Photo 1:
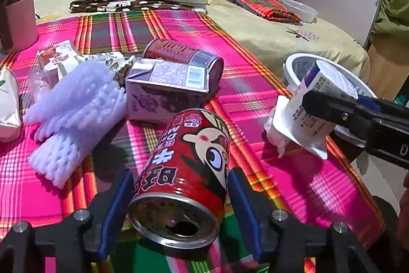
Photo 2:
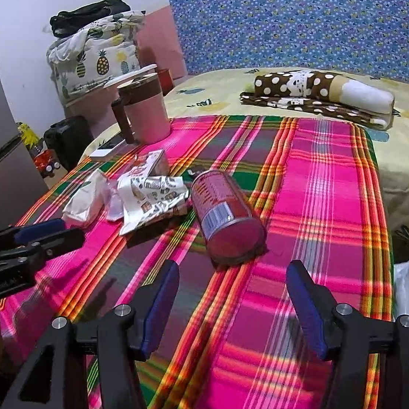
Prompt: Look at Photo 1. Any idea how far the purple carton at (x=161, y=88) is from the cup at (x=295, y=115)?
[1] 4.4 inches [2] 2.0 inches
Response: [1]

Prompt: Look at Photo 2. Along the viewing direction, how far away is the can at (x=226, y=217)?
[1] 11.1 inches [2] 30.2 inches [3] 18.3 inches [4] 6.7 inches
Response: [4]

